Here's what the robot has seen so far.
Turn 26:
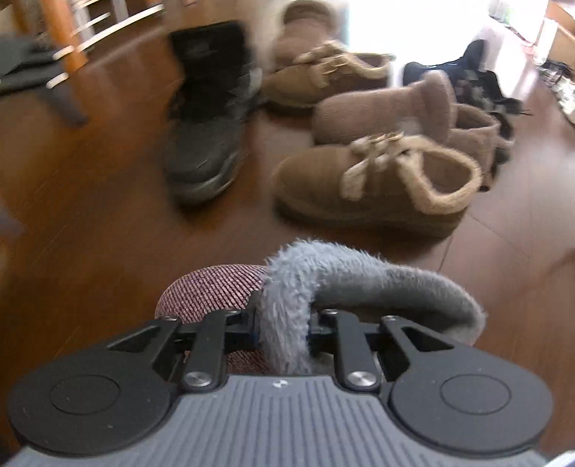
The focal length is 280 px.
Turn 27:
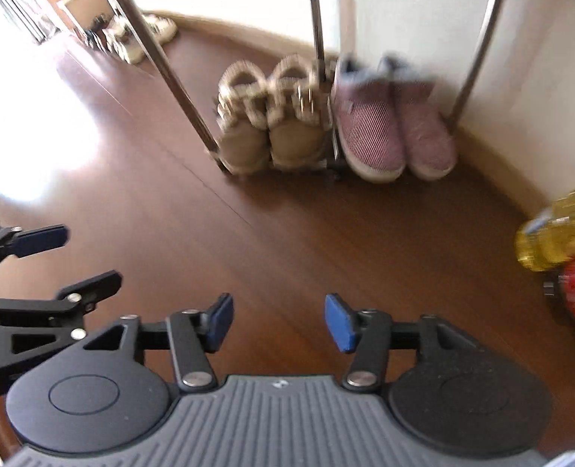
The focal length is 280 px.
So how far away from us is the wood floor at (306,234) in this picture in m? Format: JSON {"value_m": 0.497}
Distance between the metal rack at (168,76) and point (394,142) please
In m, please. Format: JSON {"value_m": 0.357}
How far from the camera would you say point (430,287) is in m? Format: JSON {"value_m": 0.440}
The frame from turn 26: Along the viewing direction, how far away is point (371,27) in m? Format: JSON {"value_m": 0.694}
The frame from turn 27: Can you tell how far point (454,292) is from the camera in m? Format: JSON {"value_m": 0.430}
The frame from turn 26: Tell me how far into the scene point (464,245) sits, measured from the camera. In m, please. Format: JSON {"value_m": 0.305}
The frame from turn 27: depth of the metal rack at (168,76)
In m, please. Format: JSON {"value_m": 0.301}
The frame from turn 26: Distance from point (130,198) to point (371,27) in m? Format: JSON {"value_m": 0.832}
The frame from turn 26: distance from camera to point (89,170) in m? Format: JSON {"value_m": 0.374}
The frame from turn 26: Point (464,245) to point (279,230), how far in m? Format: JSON {"value_m": 0.226}
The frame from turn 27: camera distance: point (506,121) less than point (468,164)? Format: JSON {"value": true}
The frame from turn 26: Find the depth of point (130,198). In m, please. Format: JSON {"value_m": 0.338}
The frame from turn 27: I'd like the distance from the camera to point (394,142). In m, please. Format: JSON {"value_m": 0.425}
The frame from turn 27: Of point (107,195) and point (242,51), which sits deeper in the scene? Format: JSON {"value": "point (242,51)"}
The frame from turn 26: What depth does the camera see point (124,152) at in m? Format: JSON {"value_m": 0.393}
